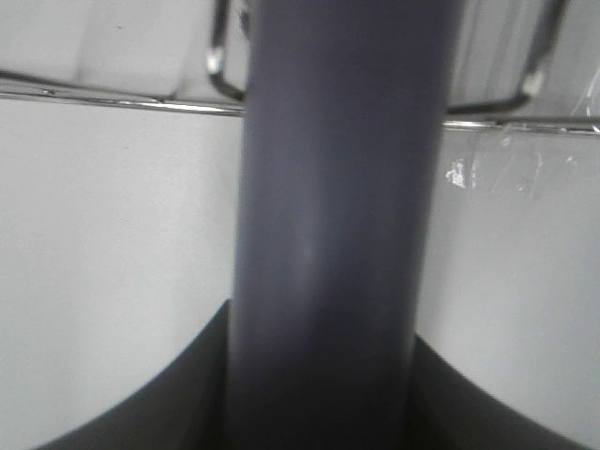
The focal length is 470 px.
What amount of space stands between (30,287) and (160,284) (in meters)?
0.053

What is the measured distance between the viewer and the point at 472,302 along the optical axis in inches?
7.26

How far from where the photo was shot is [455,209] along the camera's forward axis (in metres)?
0.176

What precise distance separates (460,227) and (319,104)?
12.5 cm

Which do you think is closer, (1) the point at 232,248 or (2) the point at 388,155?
(2) the point at 388,155

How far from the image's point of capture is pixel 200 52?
0.542 ft

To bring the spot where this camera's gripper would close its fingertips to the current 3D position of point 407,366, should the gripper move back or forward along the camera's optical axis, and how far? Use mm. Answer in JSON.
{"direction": "back", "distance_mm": 36}

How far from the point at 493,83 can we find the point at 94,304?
174mm

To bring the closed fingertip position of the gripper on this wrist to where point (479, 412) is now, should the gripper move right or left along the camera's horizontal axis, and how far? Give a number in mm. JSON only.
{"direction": "right", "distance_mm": 26}

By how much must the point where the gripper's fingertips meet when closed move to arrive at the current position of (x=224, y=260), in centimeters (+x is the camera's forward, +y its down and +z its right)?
(6.5, -1.1, -3.0)

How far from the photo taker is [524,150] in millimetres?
169

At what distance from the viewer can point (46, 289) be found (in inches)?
7.55

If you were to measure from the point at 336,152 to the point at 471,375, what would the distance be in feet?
0.519

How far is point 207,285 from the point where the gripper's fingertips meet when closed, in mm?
77

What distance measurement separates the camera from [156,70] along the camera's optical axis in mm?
168

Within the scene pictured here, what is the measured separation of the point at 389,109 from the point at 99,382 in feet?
0.613

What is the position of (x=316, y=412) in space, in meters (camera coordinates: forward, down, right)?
(0.076, 0.033, 0.003)

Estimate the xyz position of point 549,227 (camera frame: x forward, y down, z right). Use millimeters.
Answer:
(176, 7, 93)

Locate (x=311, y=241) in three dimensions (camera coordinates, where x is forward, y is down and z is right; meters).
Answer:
(0.072, 0.005, 0.002)

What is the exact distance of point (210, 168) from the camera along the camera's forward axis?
176 mm

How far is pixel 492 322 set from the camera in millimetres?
186

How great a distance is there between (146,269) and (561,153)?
0.161 m

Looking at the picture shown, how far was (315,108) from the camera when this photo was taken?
0.069m

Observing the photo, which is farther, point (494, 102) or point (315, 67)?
point (494, 102)

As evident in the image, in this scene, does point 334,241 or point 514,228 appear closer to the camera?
point 334,241

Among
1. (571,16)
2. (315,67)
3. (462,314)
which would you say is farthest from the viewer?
(462,314)

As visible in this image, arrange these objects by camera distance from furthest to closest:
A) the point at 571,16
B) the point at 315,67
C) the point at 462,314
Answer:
1. the point at 462,314
2. the point at 571,16
3. the point at 315,67
